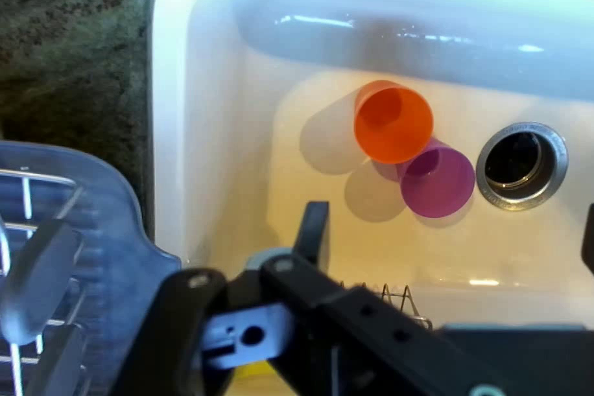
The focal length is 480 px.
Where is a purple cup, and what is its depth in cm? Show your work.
Pixel: (438, 186)
Edges: (407, 205), (469, 160)
Size in pixels = sqrt((469 - 407)^2 + (205 - 160)^2) = 77 px
Actual size ≈ 7.6 cm
Depth = focal length * actual size / size in pixels = 480 * 7.6 / 77 = 47.4 cm
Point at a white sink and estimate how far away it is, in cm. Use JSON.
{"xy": [168, 103], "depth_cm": 31.7}
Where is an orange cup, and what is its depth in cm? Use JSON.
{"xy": [395, 124], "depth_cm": 45.7}
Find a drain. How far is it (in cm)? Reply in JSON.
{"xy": [522, 166], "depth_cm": 55.0}
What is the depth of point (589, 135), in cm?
53.5
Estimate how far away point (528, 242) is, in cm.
57.2
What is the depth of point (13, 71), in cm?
28.4
